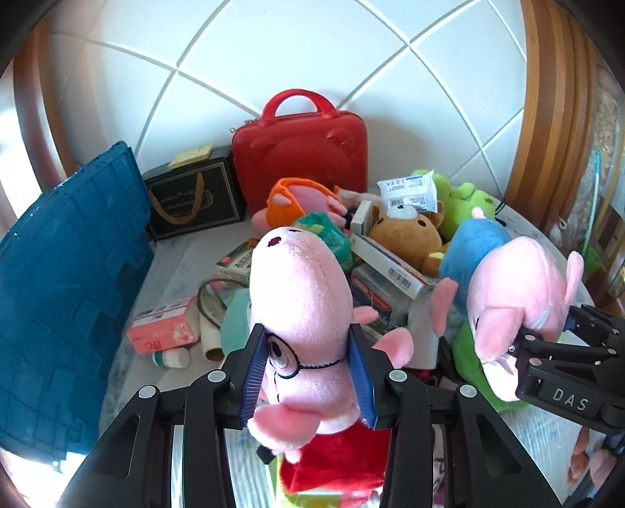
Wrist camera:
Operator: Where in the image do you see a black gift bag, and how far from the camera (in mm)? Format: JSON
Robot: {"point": [191, 197], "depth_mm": 516}
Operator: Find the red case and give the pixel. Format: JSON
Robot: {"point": [301, 156]}
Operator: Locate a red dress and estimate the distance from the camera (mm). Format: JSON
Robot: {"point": [345, 458], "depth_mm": 149}
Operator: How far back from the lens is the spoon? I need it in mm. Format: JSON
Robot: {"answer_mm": null}
